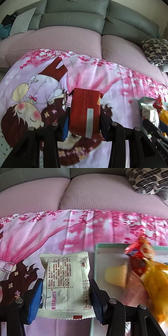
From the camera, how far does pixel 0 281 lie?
0.591 ft

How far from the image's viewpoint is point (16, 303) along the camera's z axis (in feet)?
0.20

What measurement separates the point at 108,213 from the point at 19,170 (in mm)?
912

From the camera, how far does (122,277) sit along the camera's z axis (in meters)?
0.15

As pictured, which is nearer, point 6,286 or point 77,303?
point 77,303

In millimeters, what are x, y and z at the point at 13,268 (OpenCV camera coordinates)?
(-161, 39, 202)

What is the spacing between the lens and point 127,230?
0.26 metres

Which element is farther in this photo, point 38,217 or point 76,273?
point 38,217

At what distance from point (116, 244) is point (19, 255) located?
22.1 centimetres

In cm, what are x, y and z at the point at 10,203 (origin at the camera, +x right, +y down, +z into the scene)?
(-39.1, -27.5, 43.1)

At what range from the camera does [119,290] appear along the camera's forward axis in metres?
0.18

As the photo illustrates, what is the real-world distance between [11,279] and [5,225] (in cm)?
22.1

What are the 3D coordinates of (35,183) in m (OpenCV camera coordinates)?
(-0.324, -0.501, 0.590)

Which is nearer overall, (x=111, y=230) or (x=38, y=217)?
(x=111, y=230)

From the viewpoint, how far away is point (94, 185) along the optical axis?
459mm

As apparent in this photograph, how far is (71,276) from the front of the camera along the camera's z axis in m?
0.11

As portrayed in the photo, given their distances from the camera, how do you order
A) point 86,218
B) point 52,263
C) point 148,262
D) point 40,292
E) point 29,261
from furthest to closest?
point 86,218 → point 29,261 → point 148,262 → point 52,263 → point 40,292

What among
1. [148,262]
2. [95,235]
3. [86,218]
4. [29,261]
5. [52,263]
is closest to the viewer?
[52,263]

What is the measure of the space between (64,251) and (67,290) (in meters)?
0.14

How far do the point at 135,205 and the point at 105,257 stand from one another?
0.929ft

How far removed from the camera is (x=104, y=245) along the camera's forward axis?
0.21m

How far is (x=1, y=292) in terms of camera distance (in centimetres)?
16.6

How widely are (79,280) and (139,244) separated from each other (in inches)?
5.19
